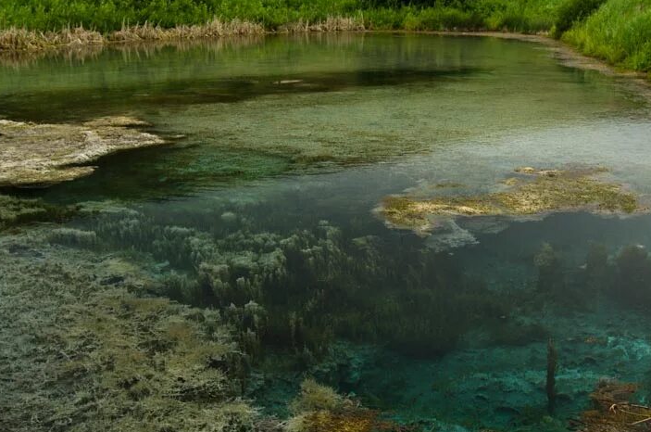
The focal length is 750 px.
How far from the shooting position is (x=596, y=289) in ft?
11.1

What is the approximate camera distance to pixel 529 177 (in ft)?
16.9

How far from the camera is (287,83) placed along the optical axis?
10468 mm

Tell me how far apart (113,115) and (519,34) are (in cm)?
1451

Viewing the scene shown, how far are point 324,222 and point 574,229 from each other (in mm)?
1425

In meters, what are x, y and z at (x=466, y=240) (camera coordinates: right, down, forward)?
(0.76, 0.13, 4.00)

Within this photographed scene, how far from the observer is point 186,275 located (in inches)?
143

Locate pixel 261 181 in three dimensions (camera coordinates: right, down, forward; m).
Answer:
(-0.44, -0.25, 5.30)

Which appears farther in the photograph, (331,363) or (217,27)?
(217,27)

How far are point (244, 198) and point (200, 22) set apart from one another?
15338 mm

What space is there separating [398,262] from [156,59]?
36.7 feet

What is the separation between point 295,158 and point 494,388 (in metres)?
3.57

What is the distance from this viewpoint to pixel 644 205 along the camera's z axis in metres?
4.51

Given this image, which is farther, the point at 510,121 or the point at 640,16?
the point at 640,16

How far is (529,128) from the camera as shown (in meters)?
6.90

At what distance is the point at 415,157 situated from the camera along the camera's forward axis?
19.4 ft

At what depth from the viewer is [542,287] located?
3.43 meters

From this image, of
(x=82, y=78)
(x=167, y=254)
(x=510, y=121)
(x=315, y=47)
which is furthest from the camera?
(x=315, y=47)

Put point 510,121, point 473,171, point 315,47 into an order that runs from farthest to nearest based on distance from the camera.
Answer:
point 315,47
point 510,121
point 473,171

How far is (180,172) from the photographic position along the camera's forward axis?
553cm

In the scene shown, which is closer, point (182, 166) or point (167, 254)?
point (167, 254)

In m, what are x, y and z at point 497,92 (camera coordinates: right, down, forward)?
(2.18, -1.56, 9.25)

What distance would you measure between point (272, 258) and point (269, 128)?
3633 millimetres
